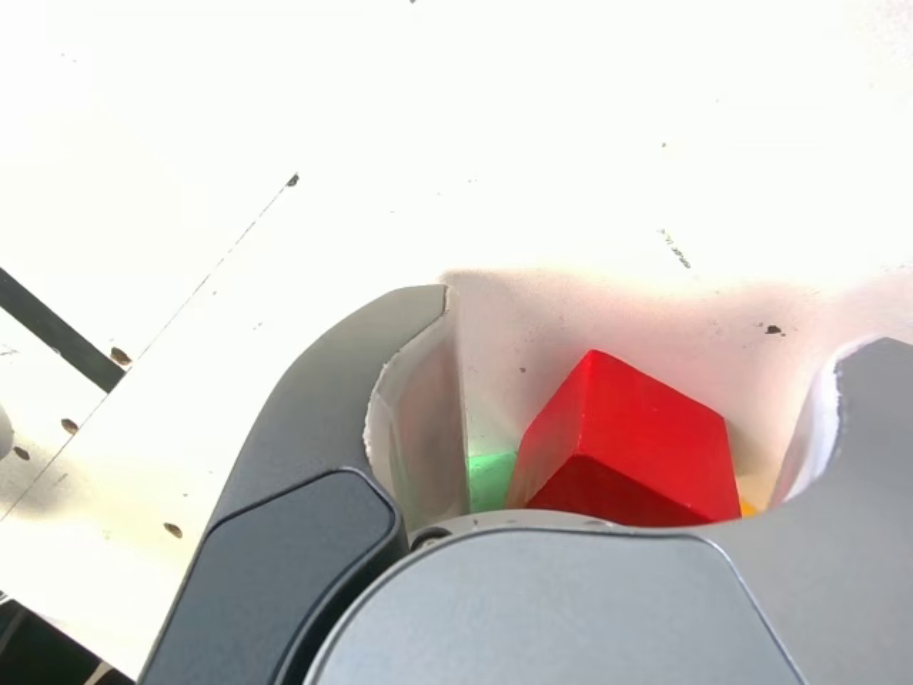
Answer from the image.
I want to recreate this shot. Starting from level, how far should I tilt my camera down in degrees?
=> about 53 degrees
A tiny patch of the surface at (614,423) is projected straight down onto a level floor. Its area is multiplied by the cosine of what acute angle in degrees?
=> about 90 degrees
